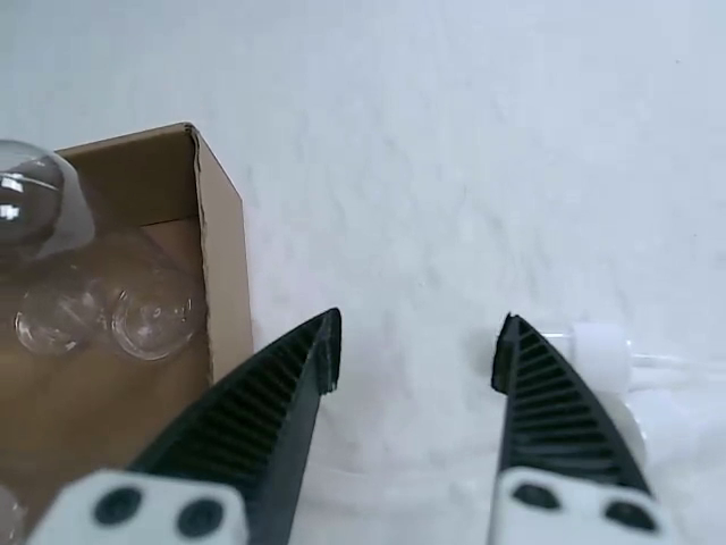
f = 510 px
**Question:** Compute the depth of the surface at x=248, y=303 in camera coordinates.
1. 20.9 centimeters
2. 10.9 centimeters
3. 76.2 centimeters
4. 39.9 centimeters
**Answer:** 1.

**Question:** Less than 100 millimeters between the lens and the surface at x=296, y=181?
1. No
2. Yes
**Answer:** 1.

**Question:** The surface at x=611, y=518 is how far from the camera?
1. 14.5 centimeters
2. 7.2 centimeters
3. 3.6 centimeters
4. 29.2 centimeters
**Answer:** 2.

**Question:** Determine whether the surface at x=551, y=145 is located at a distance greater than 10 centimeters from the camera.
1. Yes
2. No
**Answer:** 1.

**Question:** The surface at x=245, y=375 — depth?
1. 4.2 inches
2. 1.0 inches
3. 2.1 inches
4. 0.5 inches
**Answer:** 1.

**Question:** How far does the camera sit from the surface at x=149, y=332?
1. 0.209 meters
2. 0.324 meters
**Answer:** 1.

